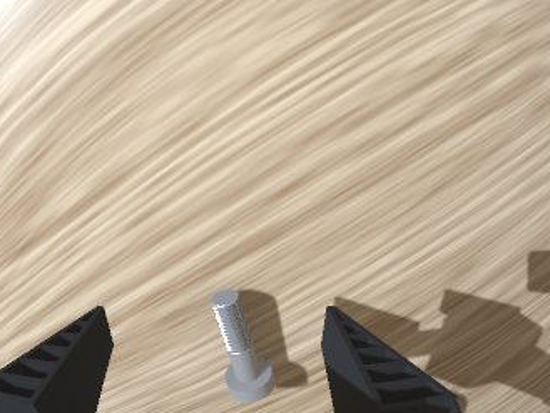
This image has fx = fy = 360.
> Figure out whether the spot at pixel column 82, row 139 or the spot at pixel column 507, row 345 is nearer the camera. Reply in plain English.
the spot at pixel column 82, row 139
> Give me the depth of the bolt @ column 241, row 351. No need to be exact. Reply in plain English.
I'd say 19 cm.
> Tell me how far into the scene the spot at pixel column 301, row 42 sits, measured from the camera. No need to be exact. Reply in plain English.
I'd estimate 16 cm.
> Estimate the camera's range to the spot at pixel column 152, row 198. No need to be exact. Reply in plain English.
Its depth is about 18 cm.
